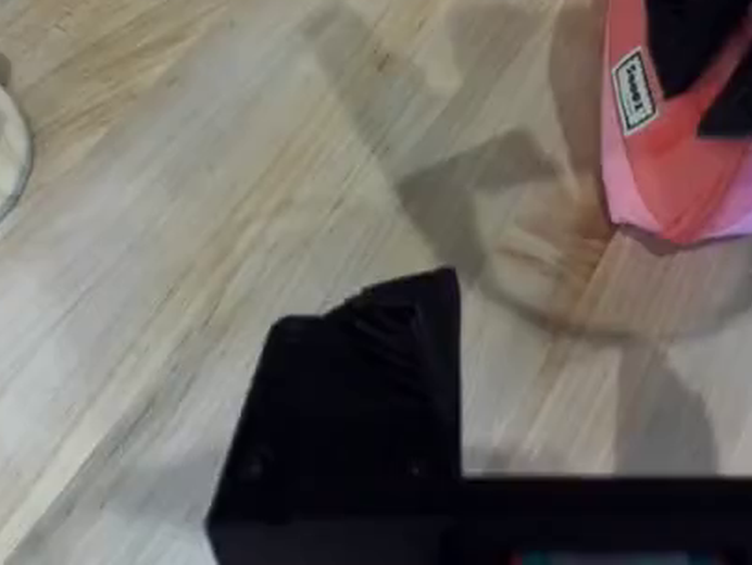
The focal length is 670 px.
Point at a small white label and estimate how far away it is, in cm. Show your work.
Pixel: (630, 76)
Opposite edges: (627, 56), (641, 129)
Span in the image = √((641 - 627)² + (129 - 56)²) = 74 px
Real span ≈ 3.6 cm
Depth = focal length × real span / span in the image = 670 × 3.6 / 74 = 32.6 cm
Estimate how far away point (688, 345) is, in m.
0.314
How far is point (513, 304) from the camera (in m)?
0.310
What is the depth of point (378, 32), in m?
0.354
